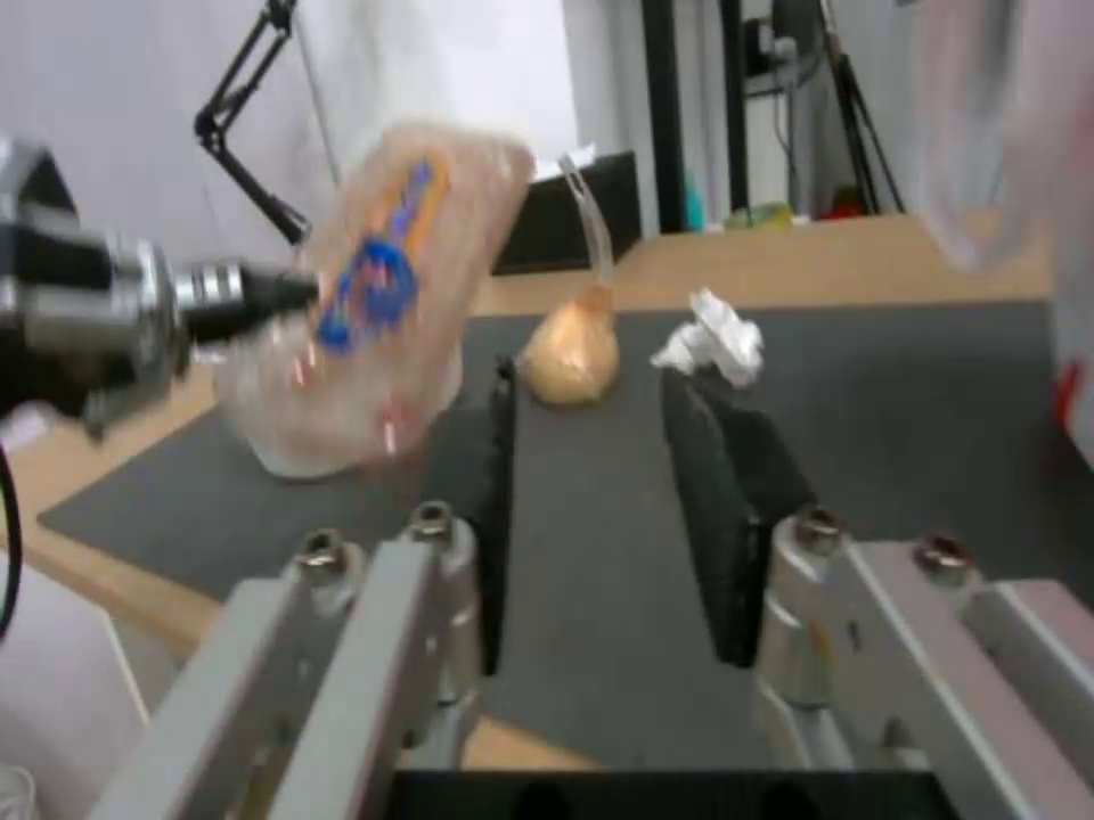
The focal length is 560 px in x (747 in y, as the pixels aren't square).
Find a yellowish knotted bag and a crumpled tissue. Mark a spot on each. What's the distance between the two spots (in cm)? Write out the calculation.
Yellowish knotted bag: pixel (573, 353), depth ≈ 44.4 cm
Crumpled tissue: pixel (713, 335), depth ≈ 41.1 cm
Difference in the image plane ≈ 10.3 cm
Depth difference = 44.4 - 41.1 = 3.3 cm
Straight-line distance = √(difference in the image plane² + depth difference²) = √(10.3² + 3.3²) = 10.8 cm
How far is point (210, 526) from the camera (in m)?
0.418
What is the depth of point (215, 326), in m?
0.272
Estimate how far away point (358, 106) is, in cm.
104.4
